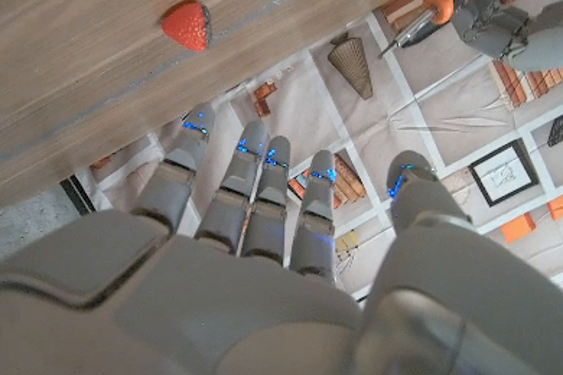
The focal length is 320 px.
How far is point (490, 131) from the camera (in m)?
0.662
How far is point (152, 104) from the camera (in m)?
0.537
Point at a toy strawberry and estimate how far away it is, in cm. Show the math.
Pixel: (185, 23)
Endpoints: (178, 43), (202, 3)
Span in the image = √((202 − 178)² + (43 − 3)²) = 47 px
Physical span ≈ 4.3 cm
Depth = focal length × physical span ÷ span in the image = 320 × 4.3 ÷ 47 = 29.3 cm
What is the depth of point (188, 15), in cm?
30.9
